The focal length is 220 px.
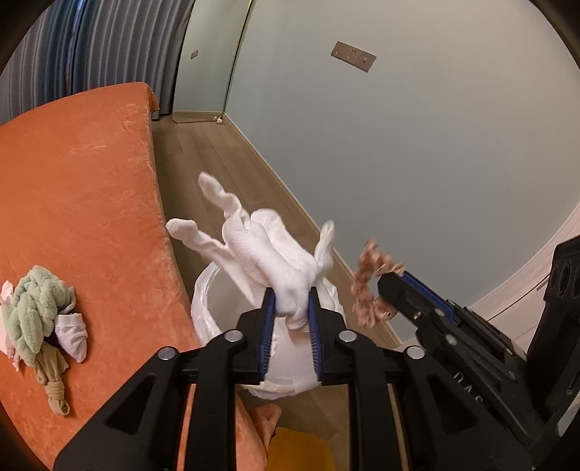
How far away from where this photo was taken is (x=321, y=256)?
128 mm

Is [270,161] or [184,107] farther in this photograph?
[184,107]

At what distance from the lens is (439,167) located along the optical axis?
641mm

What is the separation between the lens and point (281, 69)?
3.633 ft

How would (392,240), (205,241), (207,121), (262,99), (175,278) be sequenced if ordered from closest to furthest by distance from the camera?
1. (205,241)
2. (175,278)
3. (392,240)
4. (262,99)
5. (207,121)

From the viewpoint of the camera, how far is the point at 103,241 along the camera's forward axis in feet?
1.03

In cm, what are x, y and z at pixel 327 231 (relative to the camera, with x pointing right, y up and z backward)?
(2.3, 0.3, -13.8)

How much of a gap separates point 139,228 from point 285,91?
117.6 cm

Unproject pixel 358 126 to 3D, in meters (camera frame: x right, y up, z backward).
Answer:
(0.295, 0.475, -0.860)

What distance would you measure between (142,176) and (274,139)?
40.31 inches

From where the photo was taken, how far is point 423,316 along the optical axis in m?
0.10

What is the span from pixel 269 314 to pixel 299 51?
1388 mm

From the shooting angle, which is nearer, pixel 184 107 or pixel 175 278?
pixel 175 278

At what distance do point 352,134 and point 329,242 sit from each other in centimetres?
92.1

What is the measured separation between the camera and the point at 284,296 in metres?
0.11

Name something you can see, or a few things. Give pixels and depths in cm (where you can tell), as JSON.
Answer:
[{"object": "orange bed", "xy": [91, 181]}, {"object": "white bag", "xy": [207, 308], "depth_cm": 29.2}]

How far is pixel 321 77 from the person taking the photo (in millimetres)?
917

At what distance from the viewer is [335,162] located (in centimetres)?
102.0
